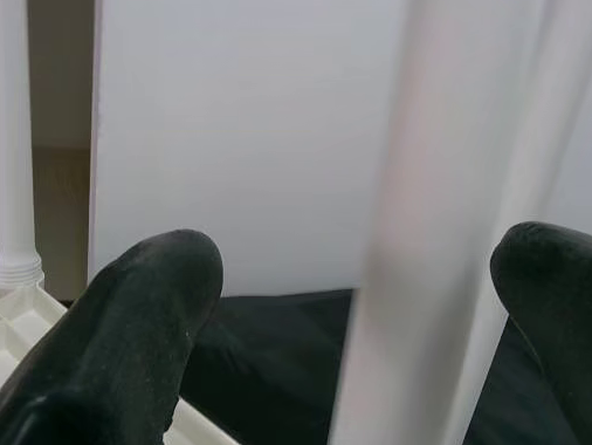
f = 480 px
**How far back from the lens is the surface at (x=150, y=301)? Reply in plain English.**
Close to 7.0 centimeters.

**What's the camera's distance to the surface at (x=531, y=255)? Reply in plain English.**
That's 8.7 centimeters.

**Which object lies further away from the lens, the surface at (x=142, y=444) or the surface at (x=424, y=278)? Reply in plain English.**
The surface at (x=424, y=278).

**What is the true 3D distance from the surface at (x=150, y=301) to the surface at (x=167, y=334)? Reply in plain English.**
Just about 0.6 centimeters.

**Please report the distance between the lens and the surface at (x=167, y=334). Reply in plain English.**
Looks like 7.2 centimeters.

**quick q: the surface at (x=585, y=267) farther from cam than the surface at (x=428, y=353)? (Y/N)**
N

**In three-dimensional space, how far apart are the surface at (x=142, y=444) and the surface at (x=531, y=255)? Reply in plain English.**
My estimate is 7.2 centimeters.

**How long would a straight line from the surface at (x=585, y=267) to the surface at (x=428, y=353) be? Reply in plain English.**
That's roughly 4.9 centimeters.

